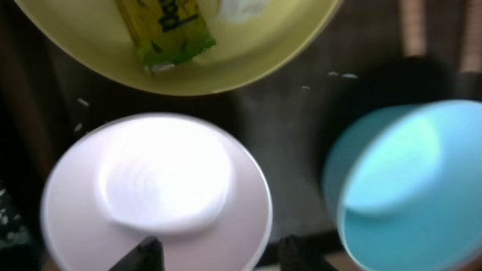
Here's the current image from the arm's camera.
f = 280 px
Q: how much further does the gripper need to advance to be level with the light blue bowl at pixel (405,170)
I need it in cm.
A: 11.1 cm
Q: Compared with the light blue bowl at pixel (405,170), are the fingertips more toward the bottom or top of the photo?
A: Bottom
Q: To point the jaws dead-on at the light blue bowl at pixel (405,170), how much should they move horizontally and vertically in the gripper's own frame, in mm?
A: Right: 144 mm, then down: 32 mm
